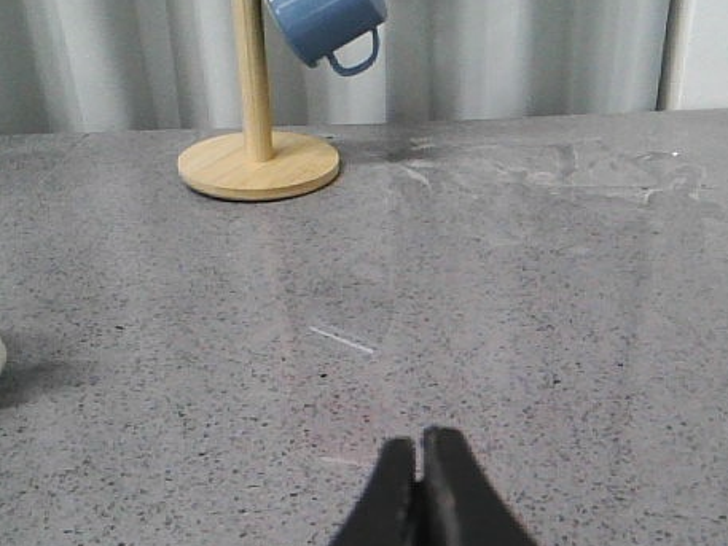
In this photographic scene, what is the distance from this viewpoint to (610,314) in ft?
1.362

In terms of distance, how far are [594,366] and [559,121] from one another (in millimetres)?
420

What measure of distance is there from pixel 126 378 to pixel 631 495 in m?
0.239

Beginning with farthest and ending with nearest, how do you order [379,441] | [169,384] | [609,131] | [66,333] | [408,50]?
[408,50] > [609,131] > [66,333] > [169,384] > [379,441]

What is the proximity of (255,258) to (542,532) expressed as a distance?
278 mm

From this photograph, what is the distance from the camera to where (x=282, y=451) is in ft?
1.087

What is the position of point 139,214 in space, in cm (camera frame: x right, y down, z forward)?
(-16.0, -4.2, 57.5)

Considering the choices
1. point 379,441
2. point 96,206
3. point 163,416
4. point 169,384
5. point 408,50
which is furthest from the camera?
point 408,50

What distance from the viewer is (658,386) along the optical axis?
35.5cm

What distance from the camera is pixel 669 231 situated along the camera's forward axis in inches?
19.87

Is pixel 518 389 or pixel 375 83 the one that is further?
pixel 375 83

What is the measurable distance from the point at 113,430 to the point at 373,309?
0.149 meters

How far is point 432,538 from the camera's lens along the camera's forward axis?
8.9 cm

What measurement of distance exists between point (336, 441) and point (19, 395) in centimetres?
15.6

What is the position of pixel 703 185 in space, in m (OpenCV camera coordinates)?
(0.257, -0.067, 0.576)

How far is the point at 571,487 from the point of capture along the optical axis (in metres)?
0.300

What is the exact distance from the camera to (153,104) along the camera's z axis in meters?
0.775

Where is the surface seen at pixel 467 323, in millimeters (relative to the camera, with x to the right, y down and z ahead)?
(56, 27, 415)

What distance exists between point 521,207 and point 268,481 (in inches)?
12.30

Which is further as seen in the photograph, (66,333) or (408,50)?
(408,50)

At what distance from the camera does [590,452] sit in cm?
31.7

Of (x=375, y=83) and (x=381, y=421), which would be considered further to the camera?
(x=375, y=83)

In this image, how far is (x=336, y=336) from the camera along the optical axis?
1.350ft
